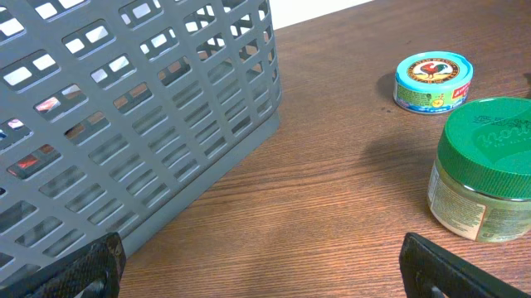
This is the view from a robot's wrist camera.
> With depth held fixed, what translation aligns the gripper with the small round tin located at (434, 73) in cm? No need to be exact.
18 right / 3 up
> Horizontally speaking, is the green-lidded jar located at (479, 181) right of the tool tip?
Yep
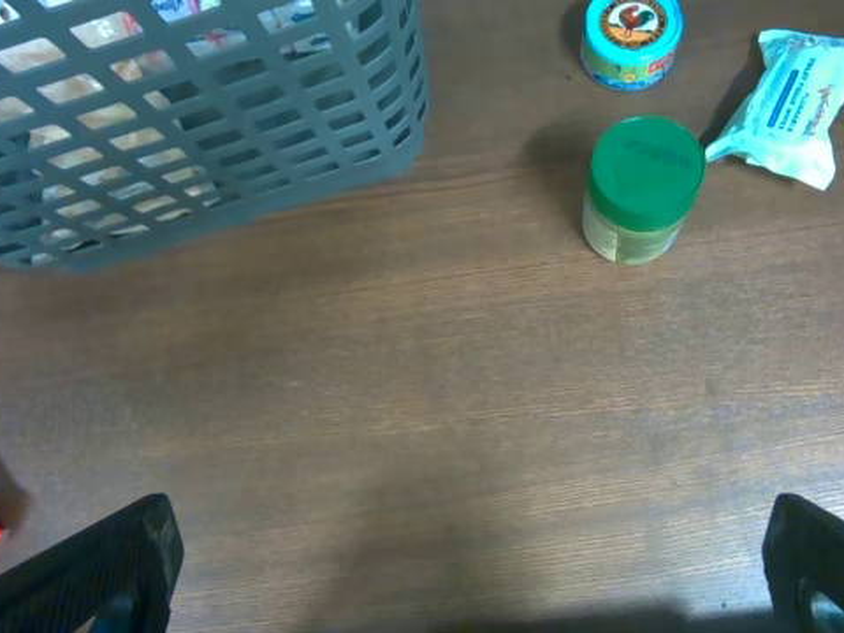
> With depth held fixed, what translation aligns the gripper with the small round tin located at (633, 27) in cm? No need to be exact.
12 right / 9 up
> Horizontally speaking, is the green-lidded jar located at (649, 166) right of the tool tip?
Yep
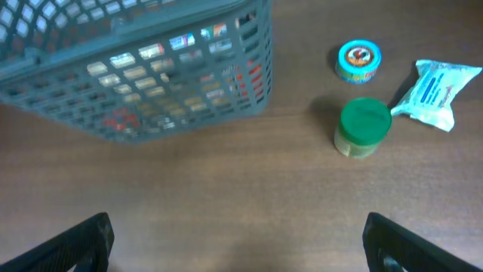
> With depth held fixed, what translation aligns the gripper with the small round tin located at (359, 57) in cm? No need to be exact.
21 right / 2 up
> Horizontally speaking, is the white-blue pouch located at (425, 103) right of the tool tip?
Yep
